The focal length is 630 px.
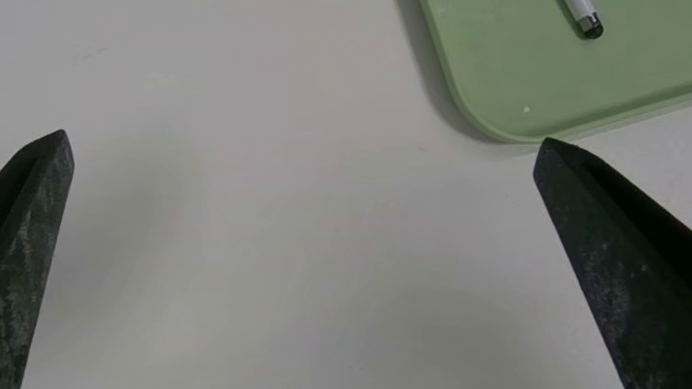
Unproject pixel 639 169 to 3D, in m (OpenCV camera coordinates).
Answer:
(0.132, -0.012, 0.307)

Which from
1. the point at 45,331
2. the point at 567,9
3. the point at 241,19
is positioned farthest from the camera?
the point at 567,9

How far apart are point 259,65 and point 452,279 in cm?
12.7

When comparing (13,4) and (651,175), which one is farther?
(651,175)

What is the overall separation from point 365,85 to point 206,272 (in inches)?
4.29

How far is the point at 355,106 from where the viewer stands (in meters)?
0.28

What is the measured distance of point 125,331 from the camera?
0.25 metres

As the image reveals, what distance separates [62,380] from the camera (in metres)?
0.25

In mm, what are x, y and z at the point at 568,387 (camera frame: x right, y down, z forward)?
(94, 83, 289)

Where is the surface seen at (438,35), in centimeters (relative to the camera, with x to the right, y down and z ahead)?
(4.0, -7.1, 28.2)

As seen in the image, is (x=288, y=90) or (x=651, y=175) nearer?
(x=288, y=90)

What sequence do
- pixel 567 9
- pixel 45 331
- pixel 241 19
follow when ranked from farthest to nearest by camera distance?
pixel 567 9
pixel 241 19
pixel 45 331

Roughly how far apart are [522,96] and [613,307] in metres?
0.20

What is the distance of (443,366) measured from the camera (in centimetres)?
27.9

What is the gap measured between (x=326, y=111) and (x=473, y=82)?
0.07 meters

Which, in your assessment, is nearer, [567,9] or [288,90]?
[288,90]

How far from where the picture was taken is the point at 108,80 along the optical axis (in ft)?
0.86

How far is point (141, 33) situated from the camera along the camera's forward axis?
0.27 meters

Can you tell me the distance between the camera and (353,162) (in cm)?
28.0

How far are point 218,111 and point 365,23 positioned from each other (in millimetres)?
79

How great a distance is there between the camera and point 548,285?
292 millimetres

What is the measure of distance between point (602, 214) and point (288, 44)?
20.0 centimetres

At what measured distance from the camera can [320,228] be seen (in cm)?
27.4
